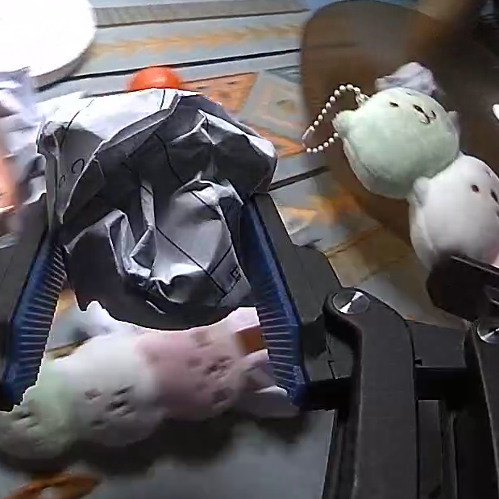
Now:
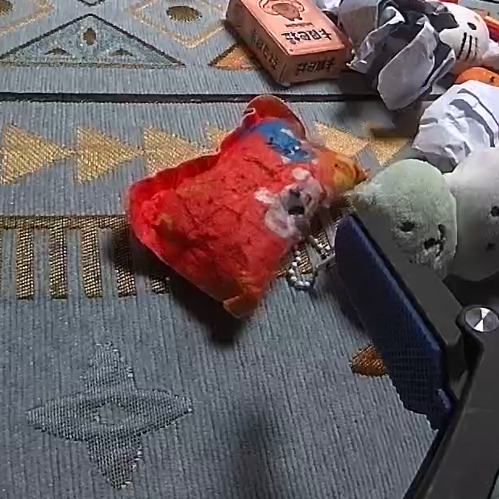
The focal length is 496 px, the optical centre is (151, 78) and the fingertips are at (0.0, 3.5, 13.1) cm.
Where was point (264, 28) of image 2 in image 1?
out of view
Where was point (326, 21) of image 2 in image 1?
[4, 175]
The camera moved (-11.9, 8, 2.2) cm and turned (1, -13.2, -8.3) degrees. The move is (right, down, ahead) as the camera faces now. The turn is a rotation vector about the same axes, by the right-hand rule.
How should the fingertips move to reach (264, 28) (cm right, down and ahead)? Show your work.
Match in image 1: out of view, so can't triangulate
Estimated depth ~ 23.3 cm
Right of the camera = (x - centre x) * depth / focal length = (264 - 151) * 23.3 / 496 = 5.3 cm
Down from the camera = (y - centre y) * depth / focal length = (28 - 78) * 23.3 / 496 = -2.3 cm
Offset = (right, down, depth) - fingertips = (5.3, -2.3, 23.3) - (0.0, 3.5, 13.1) = (5.3, -5.8, 10.2) cm
Between the fingers? no
